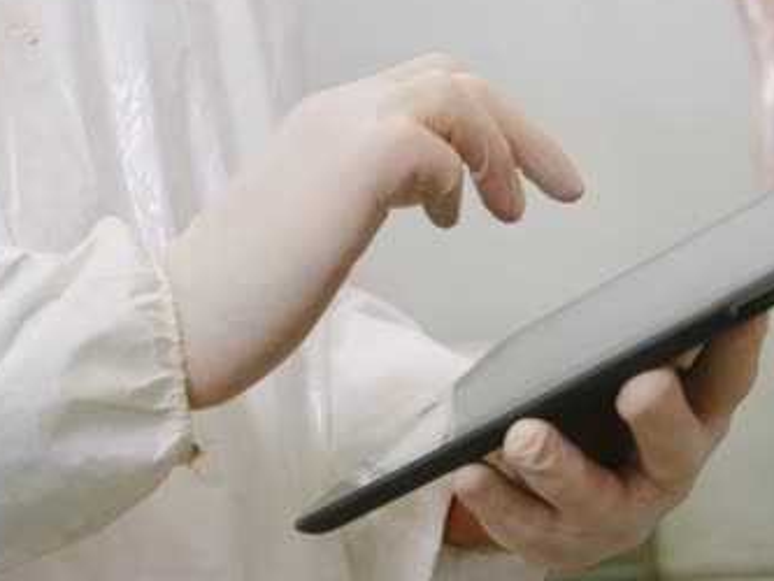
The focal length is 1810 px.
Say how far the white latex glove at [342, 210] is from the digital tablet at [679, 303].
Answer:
13.6 cm
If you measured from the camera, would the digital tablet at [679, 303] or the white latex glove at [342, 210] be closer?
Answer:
The digital tablet
